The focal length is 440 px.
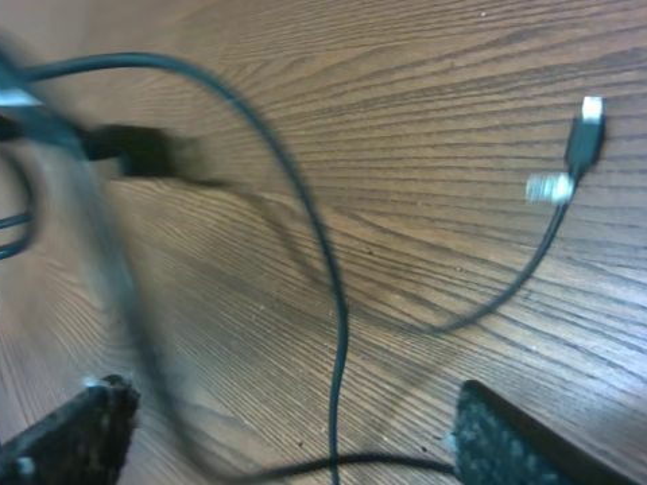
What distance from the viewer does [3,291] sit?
0.77m

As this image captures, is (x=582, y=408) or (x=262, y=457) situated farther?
(x=262, y=457)

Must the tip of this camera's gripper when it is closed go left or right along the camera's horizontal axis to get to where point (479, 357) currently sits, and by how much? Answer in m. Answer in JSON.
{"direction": "right", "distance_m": 0.081}

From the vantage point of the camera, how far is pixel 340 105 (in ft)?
1.06

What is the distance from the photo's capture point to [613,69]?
0.21 m

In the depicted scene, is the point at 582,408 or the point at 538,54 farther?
the point at 538,54

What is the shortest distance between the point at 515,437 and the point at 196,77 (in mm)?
494

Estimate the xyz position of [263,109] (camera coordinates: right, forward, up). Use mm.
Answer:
(-53, 384, 118)

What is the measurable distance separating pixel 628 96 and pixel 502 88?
0.199 feet

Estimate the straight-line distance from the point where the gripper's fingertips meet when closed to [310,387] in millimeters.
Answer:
192

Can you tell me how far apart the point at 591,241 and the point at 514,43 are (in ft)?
0.40

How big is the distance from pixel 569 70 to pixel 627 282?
0.11m

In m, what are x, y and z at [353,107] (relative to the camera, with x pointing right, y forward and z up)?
(0.021, 0.315, 0.097)

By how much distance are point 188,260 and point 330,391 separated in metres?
0.20

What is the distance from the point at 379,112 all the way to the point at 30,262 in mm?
684

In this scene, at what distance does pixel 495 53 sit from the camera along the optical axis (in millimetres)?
254

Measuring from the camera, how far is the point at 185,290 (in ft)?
1.29

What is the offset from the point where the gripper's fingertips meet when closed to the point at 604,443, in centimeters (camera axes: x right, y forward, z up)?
(11.8, 8.5, -4.6)

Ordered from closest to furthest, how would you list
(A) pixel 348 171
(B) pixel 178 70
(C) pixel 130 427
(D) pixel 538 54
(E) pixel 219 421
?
(C) pixel 130 427 < (D) pixel 538 54 < (A) pixel 348 171 < (E) pixel 219 421 < (B) pixel 178 70

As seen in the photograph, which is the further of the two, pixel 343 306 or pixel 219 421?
pixel 219 421

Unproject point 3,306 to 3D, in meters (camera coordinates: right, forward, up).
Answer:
(-0.571, 0.744, -0.114)

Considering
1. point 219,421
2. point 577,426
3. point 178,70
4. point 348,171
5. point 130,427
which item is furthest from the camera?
point 178,70

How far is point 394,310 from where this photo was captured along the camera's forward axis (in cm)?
25.4

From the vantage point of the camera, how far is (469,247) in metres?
0.23

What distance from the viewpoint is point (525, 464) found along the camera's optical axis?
69 millimetres

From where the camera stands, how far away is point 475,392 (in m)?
0.09

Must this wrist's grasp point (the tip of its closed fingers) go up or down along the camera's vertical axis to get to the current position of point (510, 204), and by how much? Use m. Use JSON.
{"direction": "up", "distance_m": 0.054}
